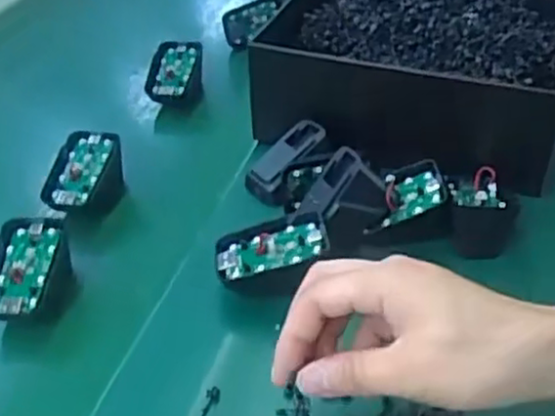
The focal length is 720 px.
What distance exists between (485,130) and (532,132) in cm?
3.2

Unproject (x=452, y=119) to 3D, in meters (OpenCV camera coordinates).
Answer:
(0.126, -0.064, 0.513)

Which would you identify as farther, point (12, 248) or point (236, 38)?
point (236, 38)

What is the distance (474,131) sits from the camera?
20.24 inches

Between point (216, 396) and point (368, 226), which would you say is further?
point (368, 226)

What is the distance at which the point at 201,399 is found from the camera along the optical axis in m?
0.39

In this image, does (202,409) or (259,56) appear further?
(259,56)

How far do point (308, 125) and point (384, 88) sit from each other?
0.203 ft

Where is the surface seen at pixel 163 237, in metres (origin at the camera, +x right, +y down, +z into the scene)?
(-0.084, 0.022, 0.531)

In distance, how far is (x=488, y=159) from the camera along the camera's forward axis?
526 mm

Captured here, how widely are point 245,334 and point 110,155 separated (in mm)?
182

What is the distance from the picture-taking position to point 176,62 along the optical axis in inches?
25.99

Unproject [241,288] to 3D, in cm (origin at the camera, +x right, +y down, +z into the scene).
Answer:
(-2.2, 4.9, 43.5)

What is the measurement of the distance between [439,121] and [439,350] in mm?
271

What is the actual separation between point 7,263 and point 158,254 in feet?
0.35

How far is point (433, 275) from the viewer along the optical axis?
0.30 metres

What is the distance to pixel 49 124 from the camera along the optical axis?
1.26 m

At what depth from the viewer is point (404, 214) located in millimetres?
469

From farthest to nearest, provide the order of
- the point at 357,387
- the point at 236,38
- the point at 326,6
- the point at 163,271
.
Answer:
the point at 236,38 → the point at 326,6 → the point at 163,271 → the point at 357,387

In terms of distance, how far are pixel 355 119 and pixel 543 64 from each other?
14.4 centimetres

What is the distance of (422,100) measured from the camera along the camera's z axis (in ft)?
1.67

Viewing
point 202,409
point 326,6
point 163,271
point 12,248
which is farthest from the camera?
point 326,6

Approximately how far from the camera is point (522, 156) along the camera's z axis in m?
0.51
